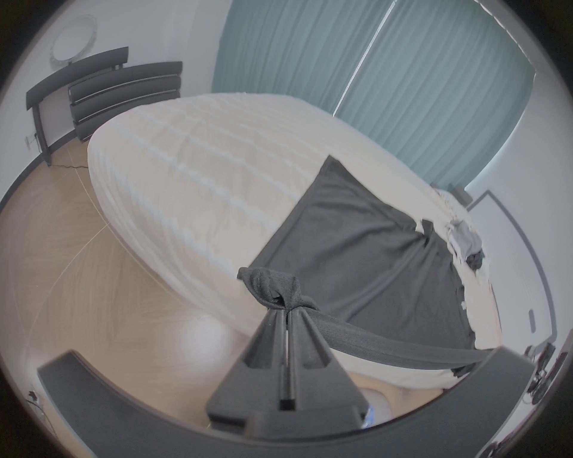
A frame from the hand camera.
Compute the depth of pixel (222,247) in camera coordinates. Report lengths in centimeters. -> 17.0 centimeters.
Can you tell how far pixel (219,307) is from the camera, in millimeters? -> 226 millimeters.
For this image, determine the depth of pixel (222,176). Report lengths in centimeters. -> 21.9 centimeters.
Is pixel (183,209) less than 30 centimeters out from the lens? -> Yes.
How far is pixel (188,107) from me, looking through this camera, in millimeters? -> 335 millimeters.
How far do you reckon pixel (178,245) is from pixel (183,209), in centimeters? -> 4.7 centimeters.
